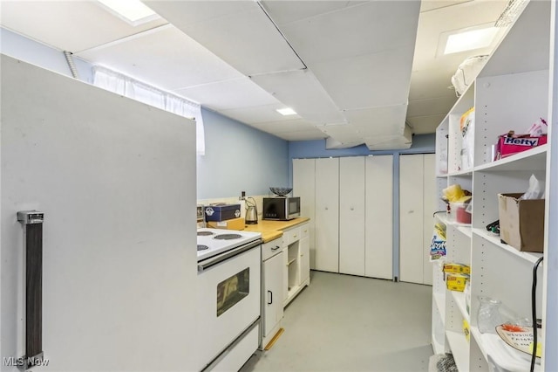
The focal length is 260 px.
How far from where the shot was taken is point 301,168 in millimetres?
4438

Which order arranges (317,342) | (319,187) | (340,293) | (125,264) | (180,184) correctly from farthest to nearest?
1. (319,187)
2. (340,293)
3. (317,342)
4. (180,184)
5. (125,264)

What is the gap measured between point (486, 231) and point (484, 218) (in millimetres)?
78

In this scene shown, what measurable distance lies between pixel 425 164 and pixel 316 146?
1.70 metres

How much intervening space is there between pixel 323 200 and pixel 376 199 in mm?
816

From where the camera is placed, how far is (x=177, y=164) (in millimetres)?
1277

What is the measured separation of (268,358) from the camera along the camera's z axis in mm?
2143

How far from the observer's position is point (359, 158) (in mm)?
4062

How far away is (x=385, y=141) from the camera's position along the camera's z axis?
3.37 metres

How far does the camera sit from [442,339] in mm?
2018

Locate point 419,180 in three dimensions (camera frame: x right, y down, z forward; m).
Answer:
(2.06, -0.08, 3.77)

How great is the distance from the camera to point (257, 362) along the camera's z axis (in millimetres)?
2092

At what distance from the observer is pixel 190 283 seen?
136cm

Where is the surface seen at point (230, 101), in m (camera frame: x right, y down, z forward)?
(-0.48, -0.83, 2.53)

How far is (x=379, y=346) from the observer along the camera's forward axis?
2.31 meters

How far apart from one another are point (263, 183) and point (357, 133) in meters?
1.59

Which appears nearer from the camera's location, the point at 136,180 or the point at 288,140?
the point at 136,180

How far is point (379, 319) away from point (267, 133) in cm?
287

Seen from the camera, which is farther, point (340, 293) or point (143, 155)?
point (340, 293)

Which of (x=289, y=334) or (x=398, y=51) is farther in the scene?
(x=289, y=334)

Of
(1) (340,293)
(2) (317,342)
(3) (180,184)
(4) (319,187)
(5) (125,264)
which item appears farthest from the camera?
(4) (319,187)

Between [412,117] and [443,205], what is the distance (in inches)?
50.3

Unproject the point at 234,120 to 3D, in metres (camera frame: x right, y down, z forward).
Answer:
(-0.56, -0.84, 3.26)
